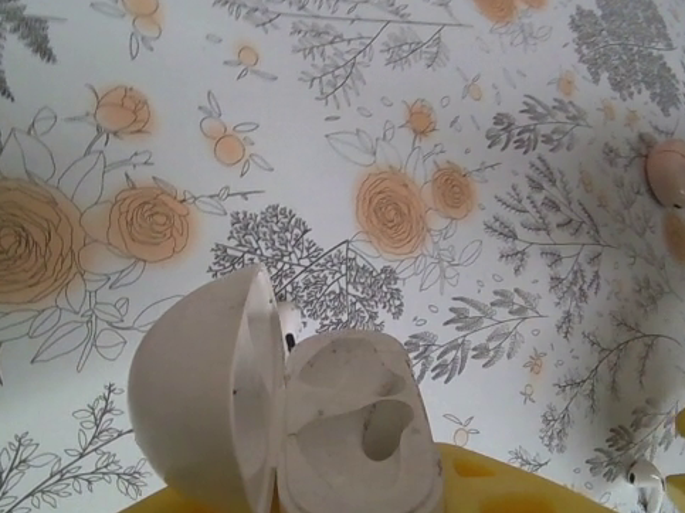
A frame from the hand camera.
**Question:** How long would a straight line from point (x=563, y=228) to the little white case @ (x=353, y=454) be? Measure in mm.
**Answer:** roughly 281 mm

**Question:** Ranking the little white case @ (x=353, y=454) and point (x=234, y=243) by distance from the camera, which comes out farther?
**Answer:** point (x=234, y=243)

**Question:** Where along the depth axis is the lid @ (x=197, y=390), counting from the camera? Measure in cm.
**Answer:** roughly 6.0 cm

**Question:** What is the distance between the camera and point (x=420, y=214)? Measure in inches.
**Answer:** roughly 10.1 in

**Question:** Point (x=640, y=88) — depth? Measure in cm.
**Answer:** roughly 40.8 cm

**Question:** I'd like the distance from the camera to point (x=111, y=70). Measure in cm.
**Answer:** roughly 19.2 cm

